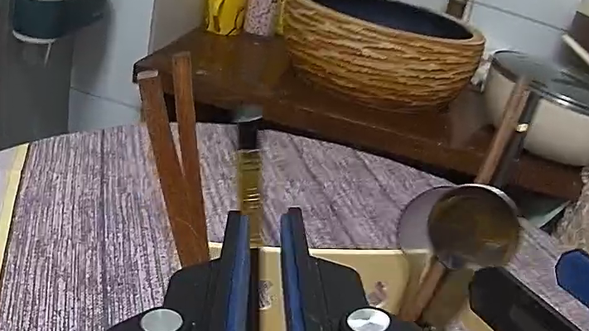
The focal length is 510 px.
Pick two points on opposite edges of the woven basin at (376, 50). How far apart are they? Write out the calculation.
Actual size ≈ 33.1 cm
Edge pixels: (284, 25), (470, 77)
Size in the image = √((470 − 284)² + (77 − 25)²) = 193 px
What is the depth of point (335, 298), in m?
0.09
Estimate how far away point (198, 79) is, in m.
0.82
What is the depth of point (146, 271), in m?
0.39
